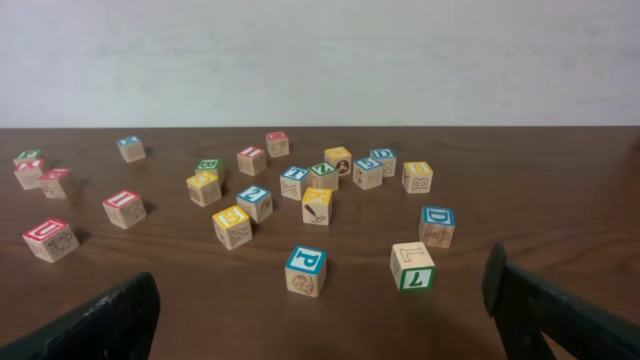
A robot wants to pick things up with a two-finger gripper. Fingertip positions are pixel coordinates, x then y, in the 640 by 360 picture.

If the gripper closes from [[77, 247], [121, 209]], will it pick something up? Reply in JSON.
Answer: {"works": false, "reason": "finger_hits_object"}

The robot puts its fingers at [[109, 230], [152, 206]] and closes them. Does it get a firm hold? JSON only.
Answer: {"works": true}

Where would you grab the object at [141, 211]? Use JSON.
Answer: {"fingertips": [[109, 226], [144, 204]]}

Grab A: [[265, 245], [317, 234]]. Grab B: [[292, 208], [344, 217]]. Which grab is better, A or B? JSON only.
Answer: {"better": "B", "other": "misses"}

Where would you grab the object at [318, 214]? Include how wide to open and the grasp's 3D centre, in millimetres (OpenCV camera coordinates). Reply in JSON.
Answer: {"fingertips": [[296, 210], [340, 215]], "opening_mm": 53, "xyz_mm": [2, 40, 385]}

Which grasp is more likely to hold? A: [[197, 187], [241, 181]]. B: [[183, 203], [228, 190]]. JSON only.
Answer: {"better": "B", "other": "slips"}

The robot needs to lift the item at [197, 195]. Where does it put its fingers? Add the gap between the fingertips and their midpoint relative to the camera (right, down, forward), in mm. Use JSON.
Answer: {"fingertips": [[182, 202], [227, 187]], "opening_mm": 60, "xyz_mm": [-145, 21, 422]}

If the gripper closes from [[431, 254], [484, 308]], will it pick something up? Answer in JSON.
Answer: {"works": false, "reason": "misses"}

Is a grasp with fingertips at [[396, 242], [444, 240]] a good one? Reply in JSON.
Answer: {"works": false, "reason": "misses"}

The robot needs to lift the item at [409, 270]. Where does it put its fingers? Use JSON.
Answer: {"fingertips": [[366, 270], [454, 276]]}

